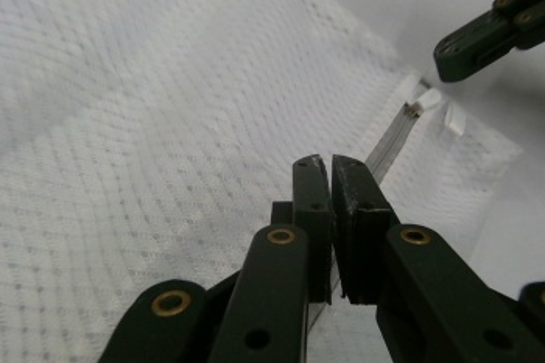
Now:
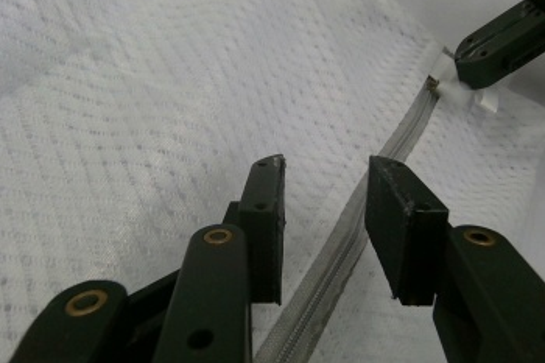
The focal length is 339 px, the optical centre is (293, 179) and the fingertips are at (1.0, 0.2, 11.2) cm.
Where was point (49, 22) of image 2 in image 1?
[91, 65]
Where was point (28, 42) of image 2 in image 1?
[75, 82]
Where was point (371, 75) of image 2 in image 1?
[353, 103]
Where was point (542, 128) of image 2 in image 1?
[503, 155]
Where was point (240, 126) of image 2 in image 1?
[248, 146]
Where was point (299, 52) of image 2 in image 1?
[298, 84]
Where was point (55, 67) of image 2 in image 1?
[95, 102]
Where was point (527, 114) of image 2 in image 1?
[490, 142]
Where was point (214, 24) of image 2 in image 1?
[224, 59]
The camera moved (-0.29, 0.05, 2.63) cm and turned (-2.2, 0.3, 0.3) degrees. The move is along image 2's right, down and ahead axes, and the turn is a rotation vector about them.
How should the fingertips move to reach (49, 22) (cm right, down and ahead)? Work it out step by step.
Match in image 1: (91, 65)
Lens distortion: small
Corrected for the turn = (91, 65) rotated by (2.2, -0.3, -0.3) degrees = (85, 51)
Shift in x = 85 - 49 = 36 px
Pixels from centre = 85 - 293 = -208 px
Depth = (focal length * move right - pixels from centre * move ahead) / shift = (339 * (-0.29) - (-208) * 2.63) / 36 = (-98.31 - (-547.04)) / 36 = 448.73 / 36 = 12.5 cm
Right of the camera ~ -9.1 cm
Down from the camera ~ -5.9 cm
From the fingertips = (right, down, depth) - fingertips = (-9.1, -5.9, 12.5) - (1.0, 0.2, 11.2) = (-10.1, -6.1, 1.3) cm
Is that point where the fingertips would close? no
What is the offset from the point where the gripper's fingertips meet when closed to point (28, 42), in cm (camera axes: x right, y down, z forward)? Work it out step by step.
Match in image 1: (75, 82)
Lens distortion: small
Corrected for the turn = (75, 82) rotated by (2.2, -0.3, -0.3) degrees = (69, 69)
Shift in x = 69 - 28 = 41 px
Pixels from centre = 69 - 293 = -224 px
Depth = (focal length * move right - pixels from centre * move ahead) / shift = (339 * (-0.29) - (-224) * 2.63) / 41 = (-98.31 - (-589.12)) / 41 = 490.81 / 41 = 12.0 cm
Right of the camera = (x - centre x) * depth / focal length = (28 - 293) * 12.0 / 339 = -9.4 cm
Down from the camera = (y - centre y) * depth / focal length = (42 - 179) * 12.0 / 339 = -4.8 cm
From the fingertips = (right, down, depth) - fingertips = (-9.4, -4.8, 12.0) - (1.0, 0.2, 11.2) = (-10.4, -5.0, 0.8) cm
Is that point where the fingertips would close? no
